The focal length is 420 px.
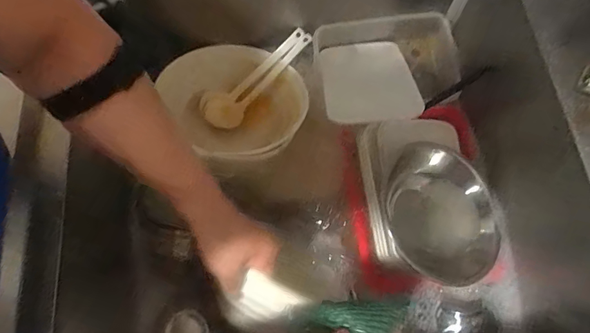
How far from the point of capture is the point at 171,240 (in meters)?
0.55

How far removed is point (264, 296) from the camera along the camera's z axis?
449 mm

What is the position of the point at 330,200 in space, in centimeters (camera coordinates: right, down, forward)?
(5.3, 5.0, 61.9)

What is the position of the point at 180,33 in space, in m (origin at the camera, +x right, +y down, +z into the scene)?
(-0.175, -0.202, 0.634)

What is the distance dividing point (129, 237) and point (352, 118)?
0.33 m

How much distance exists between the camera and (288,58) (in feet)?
2.21

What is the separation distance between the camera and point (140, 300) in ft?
1.71

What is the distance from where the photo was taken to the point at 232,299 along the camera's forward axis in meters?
0.48

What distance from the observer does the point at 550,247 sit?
594mm

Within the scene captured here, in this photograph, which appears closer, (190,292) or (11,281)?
(11,281)

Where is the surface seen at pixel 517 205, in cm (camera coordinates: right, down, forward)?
(33.5, 5.9, 62.6)

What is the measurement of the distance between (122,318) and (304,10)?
0.50 m

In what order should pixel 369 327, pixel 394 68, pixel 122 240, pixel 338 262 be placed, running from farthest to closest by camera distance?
pixel 394 68 → pixel 338 262 → pixel 122 240 → pixel 369 327

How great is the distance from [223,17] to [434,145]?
35.8 centimetres

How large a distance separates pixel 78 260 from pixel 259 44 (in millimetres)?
409

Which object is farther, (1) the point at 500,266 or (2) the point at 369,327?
(1) the point at 500,266

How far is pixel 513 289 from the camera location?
0.56 m

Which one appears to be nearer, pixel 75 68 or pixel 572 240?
pixel 75 68

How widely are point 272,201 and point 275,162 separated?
0.06m

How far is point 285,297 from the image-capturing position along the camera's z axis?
0.44 metres

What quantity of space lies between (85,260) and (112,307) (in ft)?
0.21

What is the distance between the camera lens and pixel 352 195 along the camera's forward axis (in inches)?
23.98

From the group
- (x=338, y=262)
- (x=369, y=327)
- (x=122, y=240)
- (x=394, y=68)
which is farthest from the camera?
(x=394, y=68)
